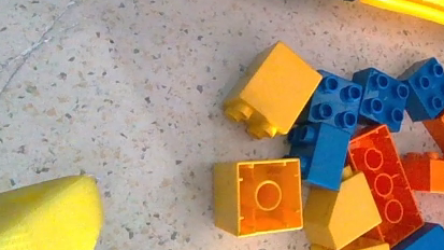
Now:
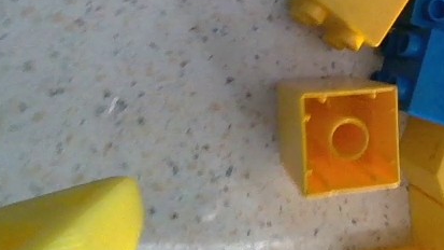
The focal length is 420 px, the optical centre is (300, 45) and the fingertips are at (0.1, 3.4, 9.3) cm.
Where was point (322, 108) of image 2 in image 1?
[250, 173]
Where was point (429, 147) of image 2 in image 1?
[323, 207]
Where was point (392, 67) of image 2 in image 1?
[296, 151]
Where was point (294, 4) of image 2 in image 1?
[228, 106]
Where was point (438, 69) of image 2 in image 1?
[326, 150]
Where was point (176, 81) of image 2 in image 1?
[138, 162]
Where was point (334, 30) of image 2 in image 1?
[256, 124]
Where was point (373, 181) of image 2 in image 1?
[284, 226]
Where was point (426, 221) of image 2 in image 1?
out of view
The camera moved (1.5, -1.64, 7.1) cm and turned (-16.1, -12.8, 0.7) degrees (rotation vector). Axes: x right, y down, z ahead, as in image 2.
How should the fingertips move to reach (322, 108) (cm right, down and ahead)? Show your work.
Same point in image 1: (250, 173)
Lens distortion: small
Corrected for the turn = (250, 173) rotated by (16.1, 12.8, -0.7) degrees = (346, 51)
Parallax in y = 51 - 108 = -57 px
Pixels from centre = 51 - 45 = 6 px
Depth = (focal length * move down - pixels from centre * move ahead) / parallax = (420 * (-1.64) - 6 * 7.1) / (-57) = (-688.8 - 42.6) / (-57) = -731.4 / (-57) = 12.8 cm
Right of the camera = (x - centre x) * depth / focal length = (322 - 300) * 12.8 / 420 = 0.7 cm
Down from the camera = (y - centre y) * depth / focal length = (108 - 45) * 12.8 / 420 = 1.9 cm
From the fingertips = (right, down, depth) - fingertips = (0.7, 1.9, 12.8) - (0.1, 3.4, 9.3) = (0.6, -1.5, 3.5) cm
Between the fingers? no
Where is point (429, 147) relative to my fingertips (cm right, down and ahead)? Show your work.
Same point in image 1: (323, 207)
Lens distortion: small
Corrected for the turn = (323, 207) rotated by (16.1, 12.8, -0.7) degrees = (417, 84)
Parallax in y = 84 - 147 = -63 px
Pixels from centre = 84 - 45 = 39 px
Depth = (focal length * move down - pixels from centre * move ahead) / parallax = (420 * (-1.64) - 39 * 7.1) / (-63) = (-688.8 - 276.9) / (-63) = -965.7 / (-63) = 15.3 cm
Right of the camera = (x - centre x) * depth / focal length = (429 - 300) * 15.3 / 420 = 4.7 cm
Down from the camera = (y - centre y) * depth / focal length = (147 - 45) * 15.3 / 420 = 3.7 cm
From the fingertips = (right, down, depth) - fingertips = (4.7, 3.7, 15.3) - (0.1, 3.4, 9.3) = (4.6, 0.3, 6.0) cm
Between the fingers? no
